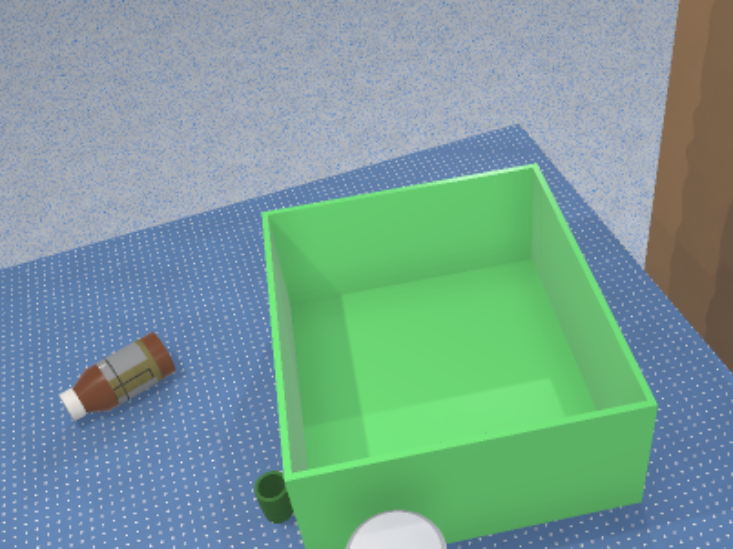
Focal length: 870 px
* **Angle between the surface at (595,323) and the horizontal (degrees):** 90
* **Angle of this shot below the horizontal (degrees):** 43
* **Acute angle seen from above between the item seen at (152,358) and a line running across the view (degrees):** 37
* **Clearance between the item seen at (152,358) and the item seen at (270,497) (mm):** 182
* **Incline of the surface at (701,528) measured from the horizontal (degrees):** 0
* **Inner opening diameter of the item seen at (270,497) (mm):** 24
